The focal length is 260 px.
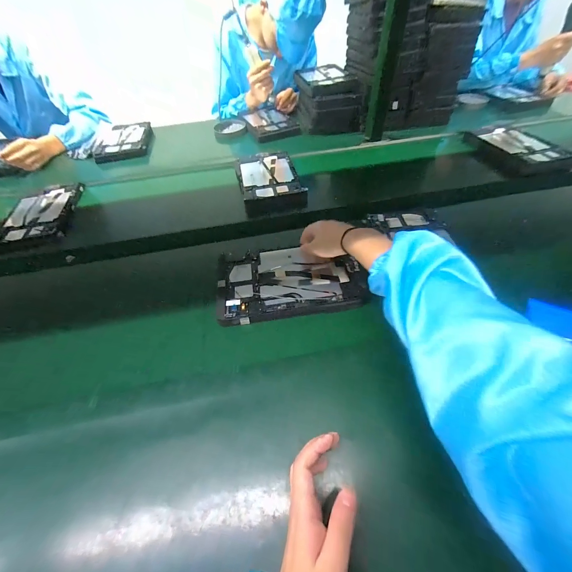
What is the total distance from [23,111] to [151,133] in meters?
0.462

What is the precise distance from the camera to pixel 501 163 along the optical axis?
69.3 cm

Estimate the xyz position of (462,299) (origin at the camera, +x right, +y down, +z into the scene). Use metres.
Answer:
(0.157, 0.012, 0.230)

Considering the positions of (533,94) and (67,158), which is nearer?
(67,158)

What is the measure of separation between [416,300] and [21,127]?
4.871 ft

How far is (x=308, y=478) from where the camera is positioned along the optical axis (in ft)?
0.800

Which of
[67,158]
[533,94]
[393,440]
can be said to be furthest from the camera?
[533,94]

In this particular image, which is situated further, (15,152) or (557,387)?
(15,152)

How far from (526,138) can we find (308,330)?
2.932 feet

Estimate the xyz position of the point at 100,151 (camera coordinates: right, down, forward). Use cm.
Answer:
(-58.3, -42.1, 81.1)

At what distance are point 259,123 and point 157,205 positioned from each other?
1.829 ft

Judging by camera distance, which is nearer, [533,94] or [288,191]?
[288,191]

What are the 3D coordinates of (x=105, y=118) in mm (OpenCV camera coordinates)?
(-657, -610, 941)

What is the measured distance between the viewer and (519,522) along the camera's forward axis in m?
0.174

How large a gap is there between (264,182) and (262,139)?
24.5 cm

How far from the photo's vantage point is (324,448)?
26.0 centimetres

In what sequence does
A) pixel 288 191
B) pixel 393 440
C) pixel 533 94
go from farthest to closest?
pixel 533 94 → pixel 288 191 → pixel 393 440

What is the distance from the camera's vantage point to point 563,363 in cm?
17.5

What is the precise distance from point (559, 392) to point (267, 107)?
1.122 m

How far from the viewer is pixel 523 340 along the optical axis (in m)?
0.188

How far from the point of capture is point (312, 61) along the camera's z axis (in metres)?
1.059

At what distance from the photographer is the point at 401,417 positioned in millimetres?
322

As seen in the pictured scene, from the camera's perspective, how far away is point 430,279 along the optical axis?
0.847 ft
